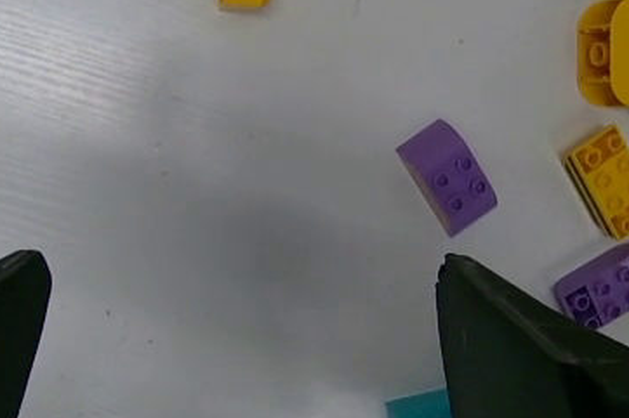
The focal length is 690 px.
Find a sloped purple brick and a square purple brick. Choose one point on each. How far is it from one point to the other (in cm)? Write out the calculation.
Sloped purple brick: pixel (449, 176), depth ≈ 37.4 cm
Square purple brick: pixel (610, 285), depth ≈ 39.9 cm
Difference in the image plane ≈ 12.1 cm
Depth difference = 39.9 - 37.4 = 2.5 cm
Total distance = √(difference in the image plane² + depth difference²) = √(12.1² + 2.5²) = 12.4 cm
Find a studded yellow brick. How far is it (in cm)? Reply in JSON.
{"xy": [612, 181], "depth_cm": 39.3}
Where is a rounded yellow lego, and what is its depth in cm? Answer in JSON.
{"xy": [622, 49], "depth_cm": 36.9}
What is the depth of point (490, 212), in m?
0.403
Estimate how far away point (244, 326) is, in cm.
39.0
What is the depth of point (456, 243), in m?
0.402
